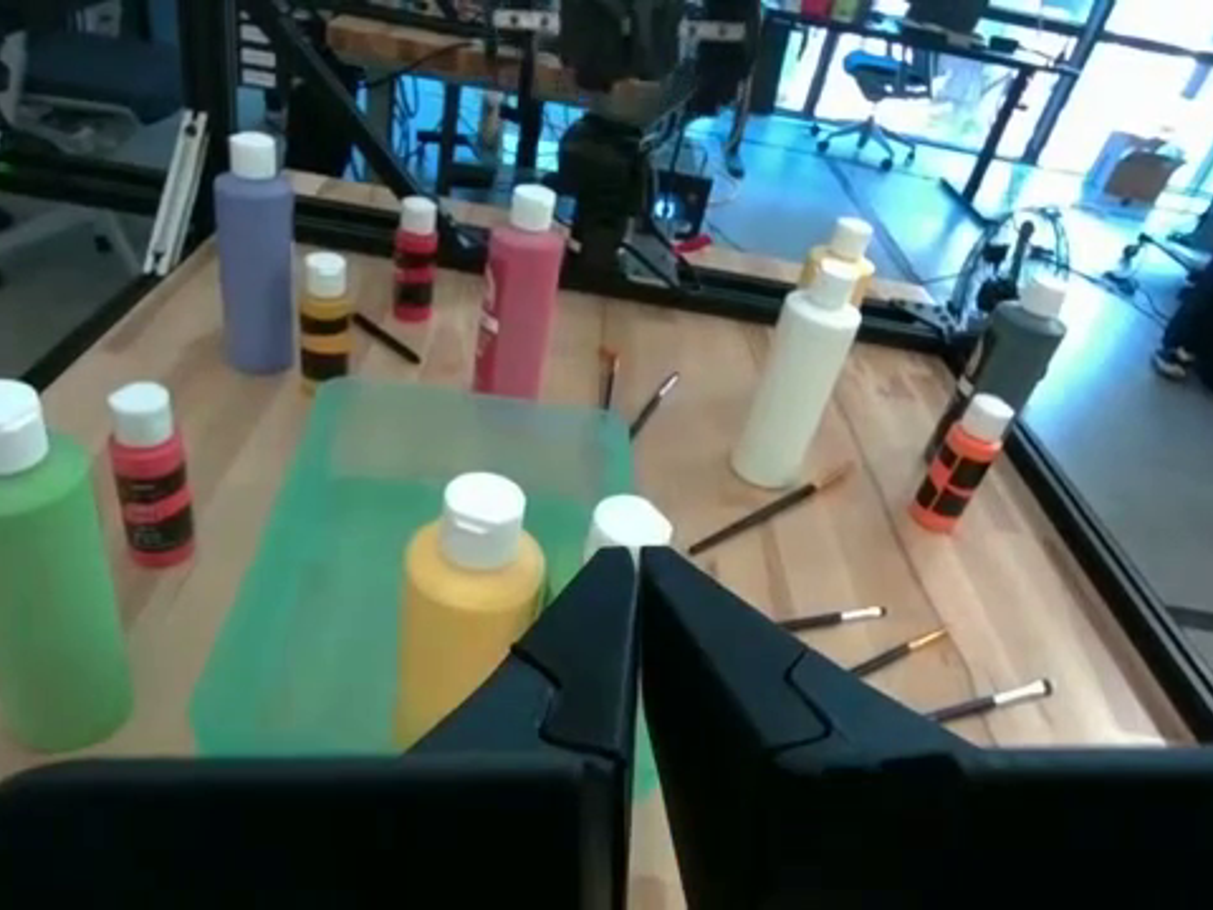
State whether the yellow bottle at (850, 236) lies to the right or left of the small white-capped purple bottle at (251, 190) as seen in the image.
Right
Is the small white-capped purple bottle at (251, 190) narrow enough for the jaws at an opening of 0.07 m? Return a boolean.
True
